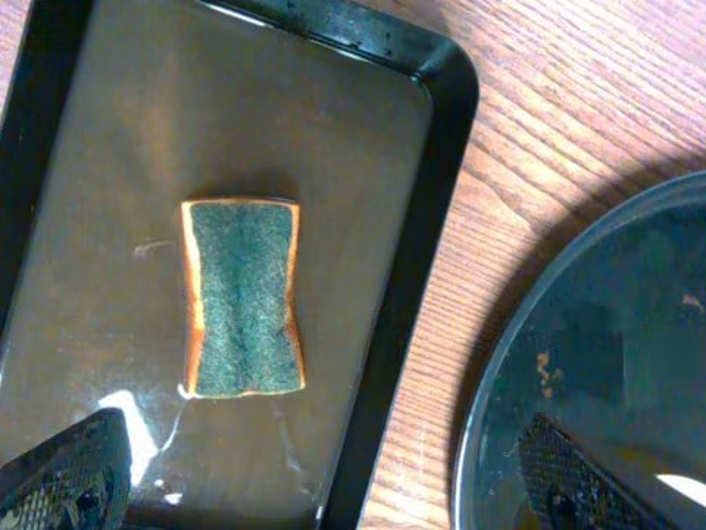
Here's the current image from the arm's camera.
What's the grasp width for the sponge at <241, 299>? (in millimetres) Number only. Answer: 50
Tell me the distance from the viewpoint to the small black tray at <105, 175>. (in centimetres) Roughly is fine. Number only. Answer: 22
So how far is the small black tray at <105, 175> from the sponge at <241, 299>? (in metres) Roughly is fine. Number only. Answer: 0.09
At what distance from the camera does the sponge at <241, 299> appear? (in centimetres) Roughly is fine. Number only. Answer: 22
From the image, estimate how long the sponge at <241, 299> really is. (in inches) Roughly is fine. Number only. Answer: 4
